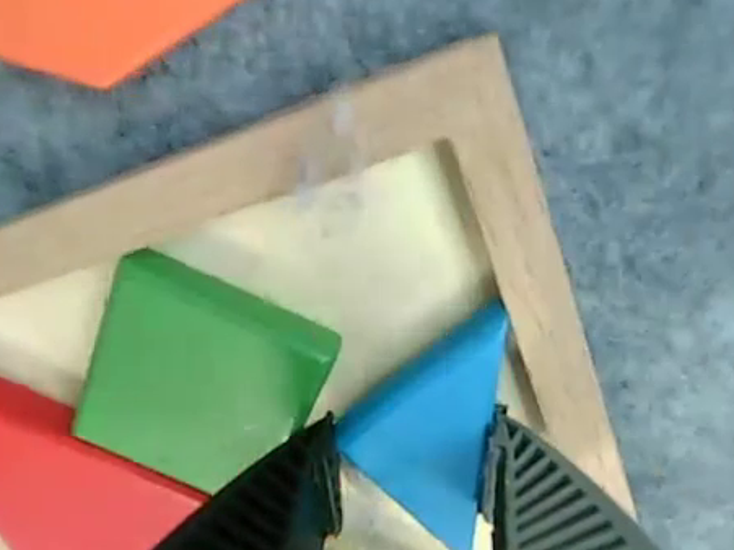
> If the two vertical halves of the frame changed places, would the green square be found to the left of the centre line?
[A] no
[B] yes
A
> Mirror this picture across its vertical midline: is the green square now right or left of centre?
[A] left
[B] right
B
> Horizontally speaking, is the dark blue triangle near (x=414, y=436) between the red triangle near (x=77, y=510) and the right edge of the image?
[A] yes
[B] no
A
> Sweeping the red triangle near (x=77, y=510) closer to the dark blue triangle near (x=414, y=436): fingers go on which side of the red triangle near (x=77, y=510), left or right, in the camera view?
[A] left
[B] right
A
> In a coordinate system for this image where y increases upward, would the red triangle near (x=77, y=510) get a lower y value than the green square?
[A] no
[B] yes
B
